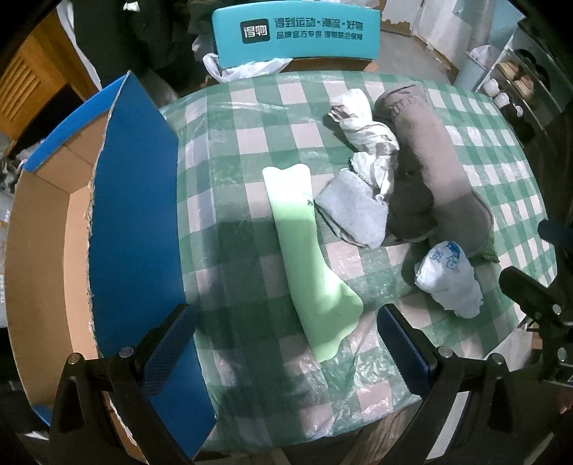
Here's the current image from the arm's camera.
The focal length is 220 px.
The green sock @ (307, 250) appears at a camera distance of 7.3 in.
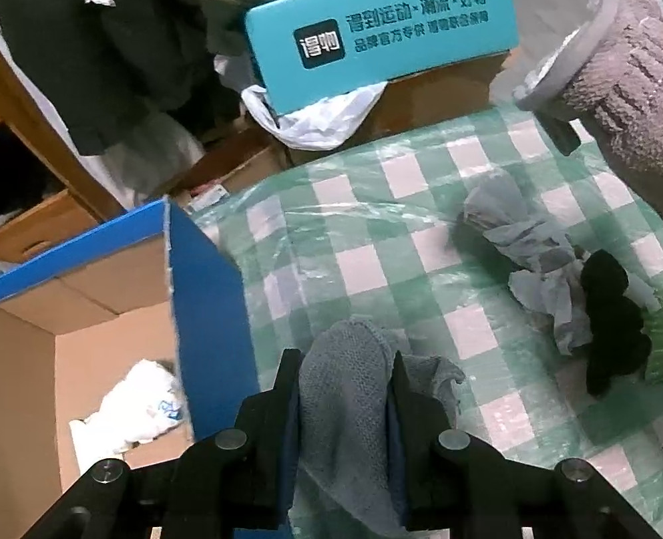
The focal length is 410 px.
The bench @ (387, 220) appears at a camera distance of 12.7 in.
